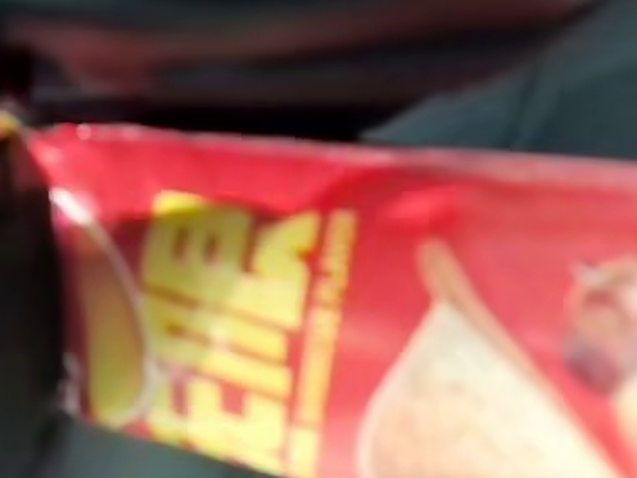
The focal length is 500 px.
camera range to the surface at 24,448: 7.2 cm.
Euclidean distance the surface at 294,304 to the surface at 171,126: 3.4 cm.
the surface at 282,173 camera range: 7.9 cm.
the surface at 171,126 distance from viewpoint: 7.4 cm.
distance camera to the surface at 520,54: 6.8 cm.
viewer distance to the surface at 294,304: 8.1 cm.
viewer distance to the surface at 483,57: 6.6 cm.
